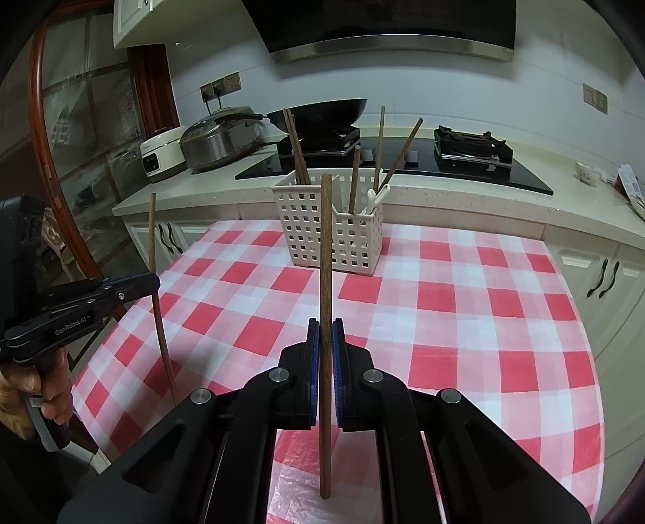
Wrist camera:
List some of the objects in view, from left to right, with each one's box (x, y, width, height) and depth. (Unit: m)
white kitchen cabinet: [125, 222, 56, 51], 0.879 m
white rice cooker: [140, 126, 47, 57], 0.874 m
white kitchen cabinet: [174, 220, 40, 31], 0.749 m
silver pressure cooker: [180, 106, 85, 65], 0.761 m
wall socket: [200, 72, 41, 30], 0.889 m
black gas stove: [235, 127, 318, 68], 0.502 m
black frying pan: [267, 99, 100, 38], 0.567 m
white plastic basket: [272, 168, 117, 107], 0.344 m

